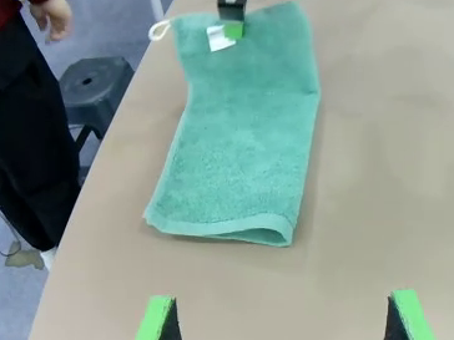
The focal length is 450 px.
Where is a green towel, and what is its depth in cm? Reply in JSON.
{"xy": [247, 131], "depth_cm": 55.3}
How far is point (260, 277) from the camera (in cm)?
43.6
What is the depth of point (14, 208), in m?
1.11
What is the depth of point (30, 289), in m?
1.42
